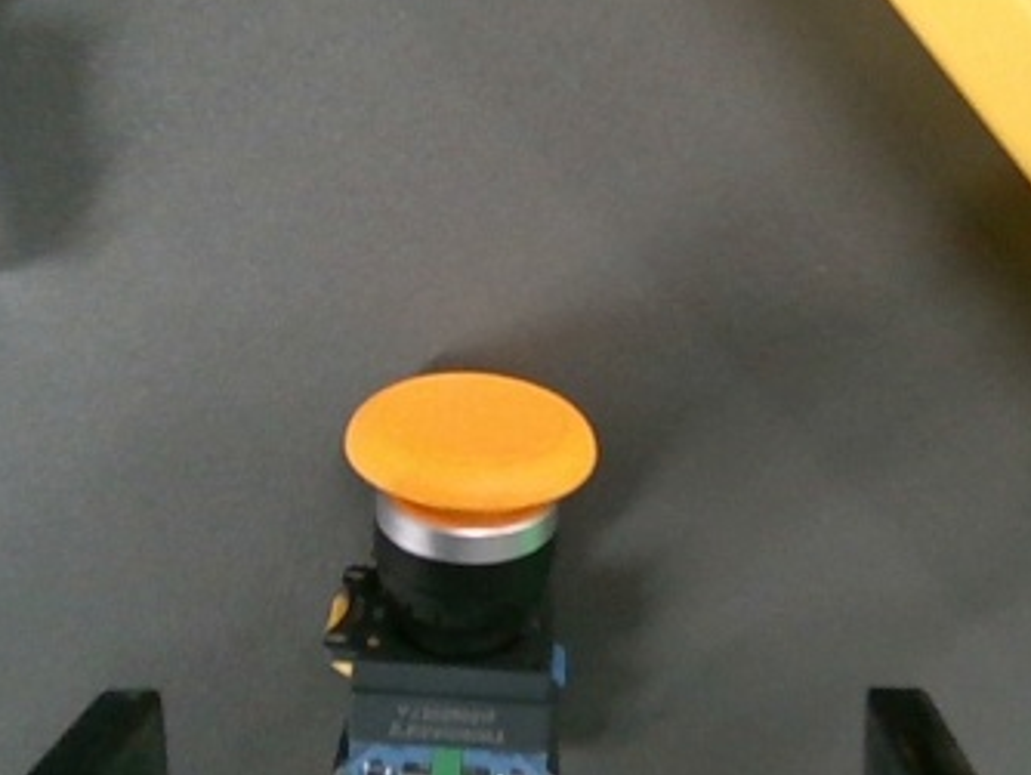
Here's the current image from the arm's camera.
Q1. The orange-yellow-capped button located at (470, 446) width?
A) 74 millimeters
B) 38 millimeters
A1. B

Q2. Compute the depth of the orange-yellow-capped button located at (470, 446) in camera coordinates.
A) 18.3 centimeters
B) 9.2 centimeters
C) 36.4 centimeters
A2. A

